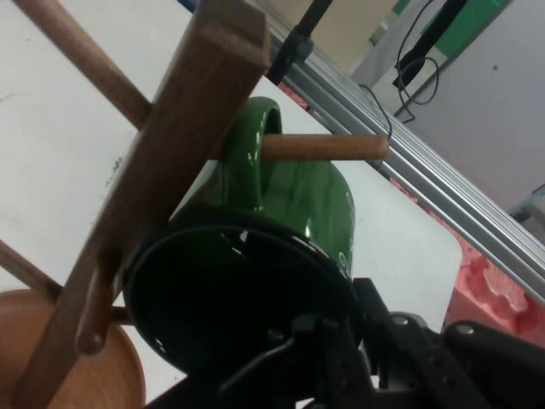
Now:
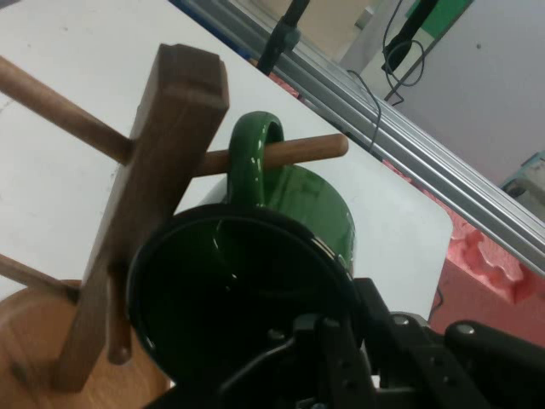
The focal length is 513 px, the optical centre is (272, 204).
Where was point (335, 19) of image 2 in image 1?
[350, 31]
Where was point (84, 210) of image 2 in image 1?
[74, 215]
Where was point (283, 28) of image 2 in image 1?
[296, 37]
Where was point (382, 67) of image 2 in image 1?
[394, 83]
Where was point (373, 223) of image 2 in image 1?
[377, 245]
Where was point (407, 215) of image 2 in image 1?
[413, 238]
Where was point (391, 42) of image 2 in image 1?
[404, 57]
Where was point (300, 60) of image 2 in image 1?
[311, 72]
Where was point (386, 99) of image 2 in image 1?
[396, 115]
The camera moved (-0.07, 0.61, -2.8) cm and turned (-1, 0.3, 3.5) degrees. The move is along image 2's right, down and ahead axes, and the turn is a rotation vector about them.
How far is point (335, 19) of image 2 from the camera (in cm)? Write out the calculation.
In image 1: (350, 31)
Lens distortion: small
With the camera's turn undone = (350, 31) rotated by (1, -0.3, -3.5) degrees = (337, 17)
Shift in x = 337 − 335 = 2 px, too small to triangulate
Estimated depth ≈ 90.4 cm
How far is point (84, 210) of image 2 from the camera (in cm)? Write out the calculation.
In image 1: (74, 215)
Lens distortion: small
With the camera's turn undone = (74, 215) rotated by (1, -0.3, -3.5) degrees = (72, 218)
Shift in x = 72 − 84 = -12 px
Pixels from centre = 72 − 272 = -200 px
Depth = (focal length × move right − pixels from centre × move ahead) / shift = (513 × (-0.07) − (-200) × (-2.8)) / (-12) = (-35.91 − 560) / (-12) = -595.91 / (-12) = 49.7 cm
